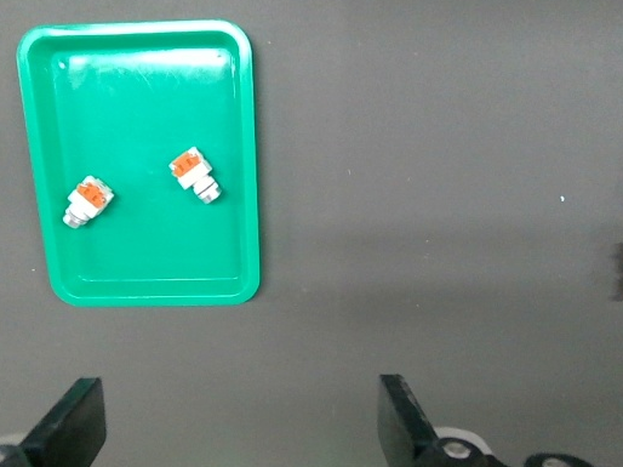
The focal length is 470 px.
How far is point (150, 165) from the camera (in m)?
0.575
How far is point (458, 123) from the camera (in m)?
0.552
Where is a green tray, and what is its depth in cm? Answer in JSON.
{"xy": [119, 97], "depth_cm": 55.6}
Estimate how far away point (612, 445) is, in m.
0.651
